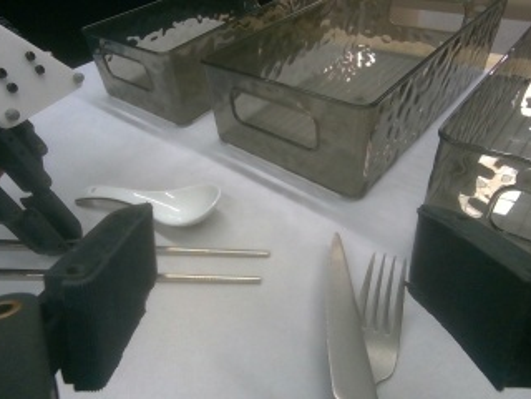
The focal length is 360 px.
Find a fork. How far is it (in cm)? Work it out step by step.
Location: (380, 306)
Opposite edges: (363, 318), (401, 320)
Size in pixels = sqrt((401 - 363)**2 + (320 - 318)**2) = 38 px
Actual size ~ 2.0 cm
Depth = focal length * actual size / size in pixels = 360 * 2.0 / 38 = 18.9 cm
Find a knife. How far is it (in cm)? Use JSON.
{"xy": [349, 361], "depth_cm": 16.9}
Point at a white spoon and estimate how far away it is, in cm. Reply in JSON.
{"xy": [183, 205], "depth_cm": 27.4}
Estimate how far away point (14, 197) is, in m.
0.314
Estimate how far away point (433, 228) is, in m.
0.089
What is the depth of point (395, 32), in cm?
42.5
